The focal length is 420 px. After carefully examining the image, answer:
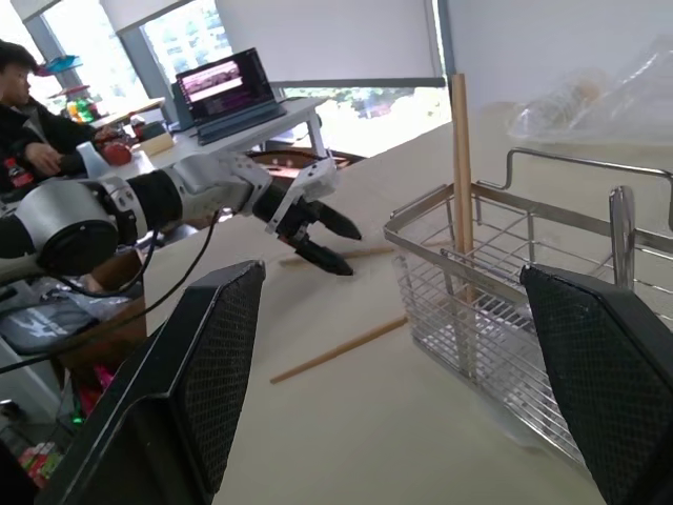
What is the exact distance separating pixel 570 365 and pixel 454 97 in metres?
0.239

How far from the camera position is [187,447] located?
0.061m

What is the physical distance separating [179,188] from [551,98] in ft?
1.940

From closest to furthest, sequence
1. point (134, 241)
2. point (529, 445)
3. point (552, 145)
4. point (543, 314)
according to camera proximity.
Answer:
point (543, 314), point (529, 445), point (134, 241), point (552, 145)

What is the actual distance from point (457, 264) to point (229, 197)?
11.40 inches

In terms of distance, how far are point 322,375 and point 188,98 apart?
4.361 feet

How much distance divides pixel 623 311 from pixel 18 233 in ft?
1.328

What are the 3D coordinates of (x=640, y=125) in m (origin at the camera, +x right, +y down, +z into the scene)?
(0.406, -0.166, 0.537)

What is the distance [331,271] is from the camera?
0.498 metres

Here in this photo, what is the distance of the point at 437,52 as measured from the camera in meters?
1.103

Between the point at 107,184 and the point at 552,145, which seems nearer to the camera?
the point at 107,184

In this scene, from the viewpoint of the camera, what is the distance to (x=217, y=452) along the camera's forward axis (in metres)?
0.069

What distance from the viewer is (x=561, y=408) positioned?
3.25 inches

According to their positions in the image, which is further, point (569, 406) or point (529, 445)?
point (529, 445)

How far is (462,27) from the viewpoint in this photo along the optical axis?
1023 millimetres

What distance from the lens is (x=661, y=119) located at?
1.711 feet

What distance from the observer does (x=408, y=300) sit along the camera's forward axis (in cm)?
34.9

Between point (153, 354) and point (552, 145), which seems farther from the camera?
point (552, 145)

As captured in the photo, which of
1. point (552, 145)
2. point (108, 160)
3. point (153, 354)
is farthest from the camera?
point (108, 160)

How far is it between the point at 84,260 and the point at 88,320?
1.071m

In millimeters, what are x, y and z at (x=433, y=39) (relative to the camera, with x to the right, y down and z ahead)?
(273, -565, 1092)

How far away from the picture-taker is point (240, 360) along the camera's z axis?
0.081m

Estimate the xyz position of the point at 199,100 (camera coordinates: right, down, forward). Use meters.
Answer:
(-0.465, -0.535, 1.455)
